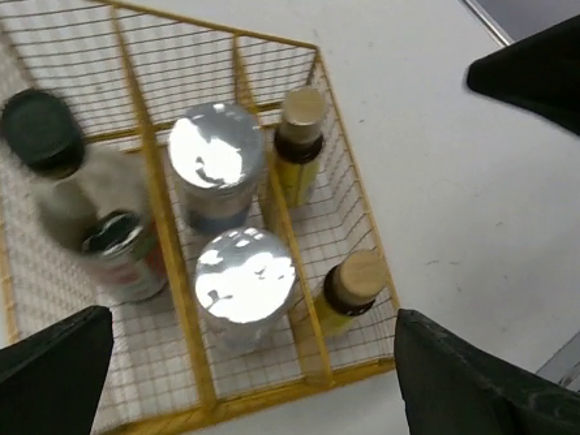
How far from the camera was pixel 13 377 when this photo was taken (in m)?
0.09

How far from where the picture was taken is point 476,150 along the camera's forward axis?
0.55 m

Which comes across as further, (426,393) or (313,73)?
(313,73)

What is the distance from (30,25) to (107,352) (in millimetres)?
497

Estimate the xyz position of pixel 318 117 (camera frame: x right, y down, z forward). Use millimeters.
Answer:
(17, -61, 321)

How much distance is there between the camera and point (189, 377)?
437mm

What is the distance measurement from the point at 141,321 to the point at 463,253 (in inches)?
12.48

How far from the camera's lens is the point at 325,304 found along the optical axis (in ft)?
1.13

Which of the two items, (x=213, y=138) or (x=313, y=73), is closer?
(x=213, y=138)

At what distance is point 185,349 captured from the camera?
44.5 centimetres

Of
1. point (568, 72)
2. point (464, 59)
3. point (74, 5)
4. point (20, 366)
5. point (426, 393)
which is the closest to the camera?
point (20, 366)

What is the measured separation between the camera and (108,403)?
42.4 centimetres

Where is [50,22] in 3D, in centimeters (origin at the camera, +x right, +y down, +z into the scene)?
(-24.6, -19.9, 52.8)

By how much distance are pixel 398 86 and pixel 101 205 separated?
395mm

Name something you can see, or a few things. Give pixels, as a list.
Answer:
- clear bottle [103, 223]
- gold wire basket [188, 412]

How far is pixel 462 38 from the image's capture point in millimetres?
591

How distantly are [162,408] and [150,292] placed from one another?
116mm

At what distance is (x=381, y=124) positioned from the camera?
0.54 metres
